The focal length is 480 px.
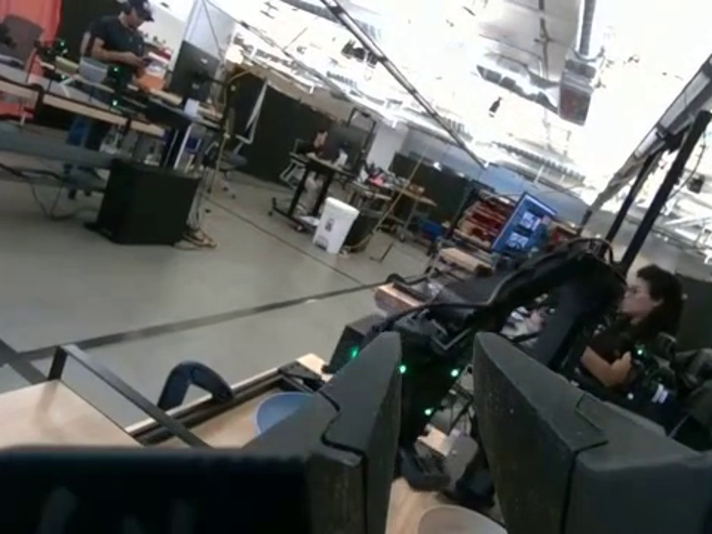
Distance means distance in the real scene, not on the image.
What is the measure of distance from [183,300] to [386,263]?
9.763ft

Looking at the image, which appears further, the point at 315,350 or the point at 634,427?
the point at 315,350

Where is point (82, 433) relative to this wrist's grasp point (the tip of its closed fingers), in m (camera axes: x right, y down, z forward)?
(-0.220, 0.103, 0.261)

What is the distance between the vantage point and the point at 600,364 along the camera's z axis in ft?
5.808

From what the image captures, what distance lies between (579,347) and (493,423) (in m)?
0.648

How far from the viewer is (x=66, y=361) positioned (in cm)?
40.8

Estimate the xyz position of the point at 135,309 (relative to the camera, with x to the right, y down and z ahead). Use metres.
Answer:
(-1.197, 0.232, 2.736)

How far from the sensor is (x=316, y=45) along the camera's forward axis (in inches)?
216.43

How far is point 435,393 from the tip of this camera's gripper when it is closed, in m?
0.460

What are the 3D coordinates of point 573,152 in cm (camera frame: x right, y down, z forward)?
(238.4, -126.2, 507.1)

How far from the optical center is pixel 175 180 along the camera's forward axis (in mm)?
3702

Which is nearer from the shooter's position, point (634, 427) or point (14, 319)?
point (634, 427)

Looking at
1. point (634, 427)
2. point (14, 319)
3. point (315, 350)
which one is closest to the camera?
point (634, 427)

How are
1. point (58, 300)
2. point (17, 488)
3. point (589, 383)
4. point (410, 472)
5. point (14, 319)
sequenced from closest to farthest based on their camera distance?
1. point (17, 488)
2. point (410, 472)
3. point (589, 383)
4. point (14, 319)
5. point (58, 300)

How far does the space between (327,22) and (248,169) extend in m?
1.904

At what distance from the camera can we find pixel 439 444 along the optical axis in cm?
84.5

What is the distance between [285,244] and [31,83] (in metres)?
2.588

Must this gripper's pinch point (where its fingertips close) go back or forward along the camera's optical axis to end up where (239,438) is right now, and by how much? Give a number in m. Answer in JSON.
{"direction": "forward", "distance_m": 0.563}

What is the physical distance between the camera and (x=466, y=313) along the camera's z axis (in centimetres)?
52.5

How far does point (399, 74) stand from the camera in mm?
5287

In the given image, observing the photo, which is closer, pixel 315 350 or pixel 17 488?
pixel 17 488

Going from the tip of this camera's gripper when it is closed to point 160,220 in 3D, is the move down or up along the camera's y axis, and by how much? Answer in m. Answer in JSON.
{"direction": "up", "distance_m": 0.369}

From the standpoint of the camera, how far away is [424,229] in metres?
5.743

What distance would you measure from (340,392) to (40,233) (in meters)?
3.701

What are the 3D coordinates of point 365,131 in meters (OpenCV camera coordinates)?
(0.123, -1.568, 5.582)

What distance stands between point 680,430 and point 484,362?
2.139 metres

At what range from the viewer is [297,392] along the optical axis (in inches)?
32.62
